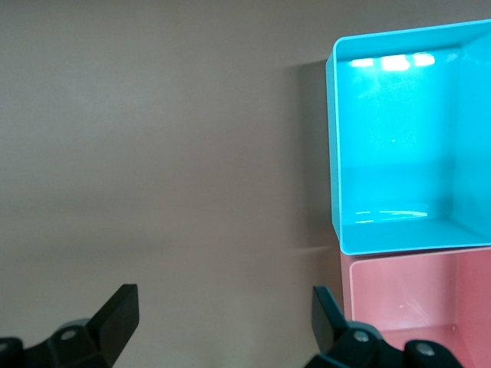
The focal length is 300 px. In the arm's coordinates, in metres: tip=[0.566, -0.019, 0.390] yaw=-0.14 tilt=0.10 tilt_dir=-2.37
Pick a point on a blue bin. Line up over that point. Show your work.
Blue bin: pixel (335, 153)
Spot straight below the gripper: (252, 176)
Gap right in the image ~ 0.129 m
Gap up in the image ~ 0.046 m
Image right, in the arm's axes = (cos(yaw), sin(yaw)) = (cos(-0.14), sin(-0.14)) = (0.990, -0.140)
Image up, in the arm's axes = (-sin(yaw), cos(yaw)) = (0.140, 0.990)
Move = gap right * image right + gap up * image up = 0.129 * (0.990, -0.140) + 0.046 * (0.140, 0.990) = (0.134, 0.027) m
Goal = tip + move = (0.566, -0.019) + (0.134, 0.027) = (0.700, 0.008) m
Distance to move = sqrt(0.134**2 + 0.027**2) = 0.137 m
Lined up before moving (within 0.02 m)? 0.137 >= 0.02, so no
